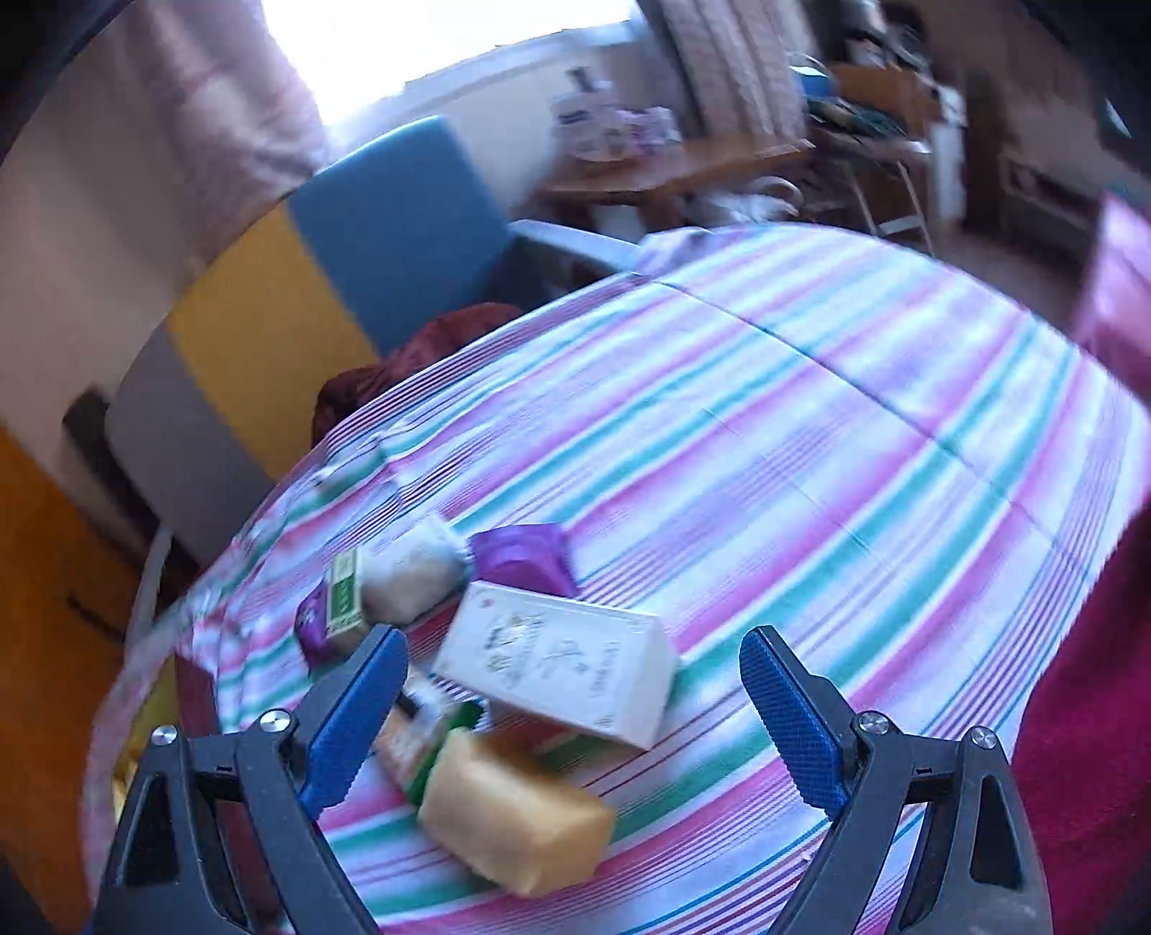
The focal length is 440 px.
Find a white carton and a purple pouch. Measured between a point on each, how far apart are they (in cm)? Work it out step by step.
White carton: at (585, 667), depth ≈ 16.7 cm
Purple pouch: at (517, 557), depth ≈ 24.2 cm
Gap in the image plane ≈ 5.0 cm
Depth gap = 24.2 - 16.7 = 7.5 cm
Total distance = √(gap in the image plane² + depth gap²) = √(5.0² + 7.5²) = 9.0 cm
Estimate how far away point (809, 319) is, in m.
0.316
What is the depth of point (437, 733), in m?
0.176
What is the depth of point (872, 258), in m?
0.343
